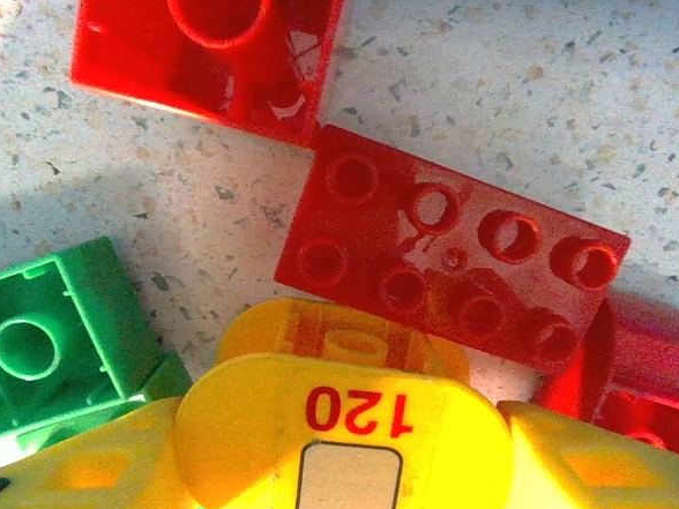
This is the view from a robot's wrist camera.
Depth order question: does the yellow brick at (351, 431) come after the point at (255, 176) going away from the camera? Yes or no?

no

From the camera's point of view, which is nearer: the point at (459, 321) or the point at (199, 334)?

the point at (459, 321)

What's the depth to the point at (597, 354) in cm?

9.3 cm

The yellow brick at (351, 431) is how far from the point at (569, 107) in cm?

8.3 cm

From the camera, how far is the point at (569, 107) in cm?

10.0 cm

